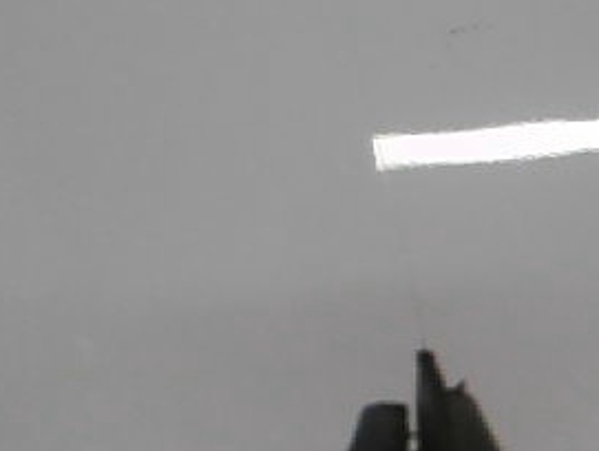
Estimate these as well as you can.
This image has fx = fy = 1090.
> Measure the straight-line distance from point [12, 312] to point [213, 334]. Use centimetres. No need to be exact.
6 centimetres
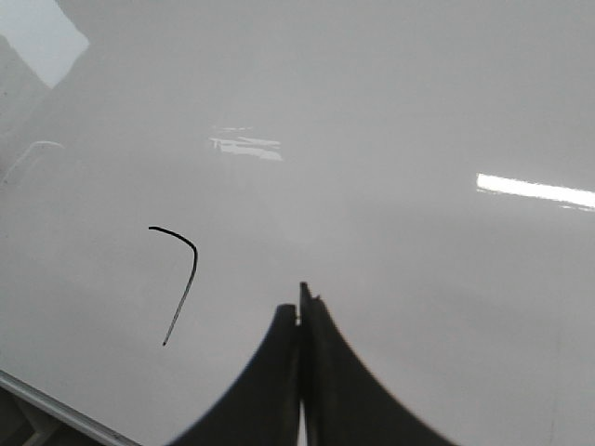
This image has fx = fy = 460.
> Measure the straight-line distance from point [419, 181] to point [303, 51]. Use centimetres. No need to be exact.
15 centimetres
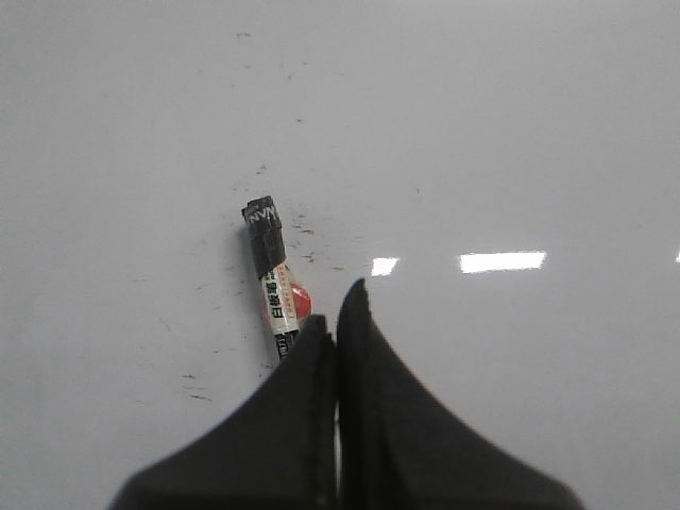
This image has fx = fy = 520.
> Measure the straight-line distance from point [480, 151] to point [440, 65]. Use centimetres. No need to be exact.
6 centimetres
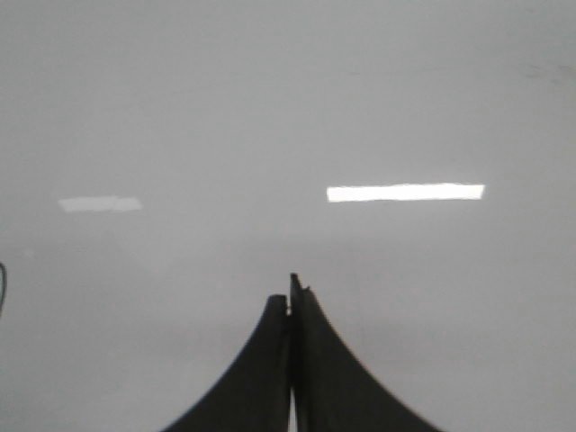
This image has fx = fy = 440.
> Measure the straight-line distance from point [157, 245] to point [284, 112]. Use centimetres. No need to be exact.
15 centimetres
